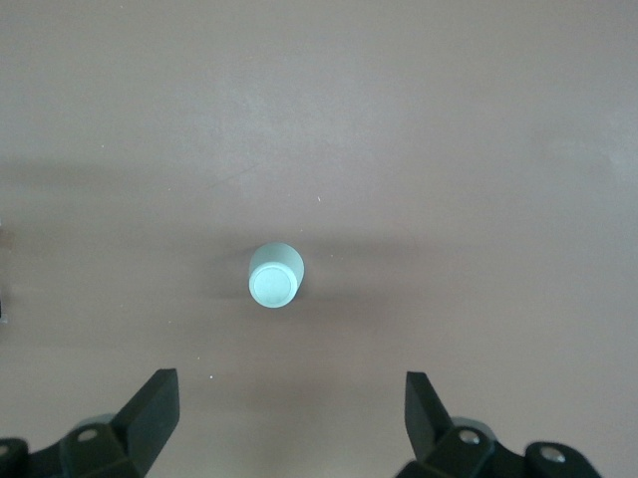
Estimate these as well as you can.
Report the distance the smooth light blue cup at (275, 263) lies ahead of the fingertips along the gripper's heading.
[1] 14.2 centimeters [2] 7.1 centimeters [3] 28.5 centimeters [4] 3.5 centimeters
[3] 28.5 centimeters
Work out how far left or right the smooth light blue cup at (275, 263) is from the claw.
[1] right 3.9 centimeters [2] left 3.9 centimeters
[2] left 3.9 centimeters
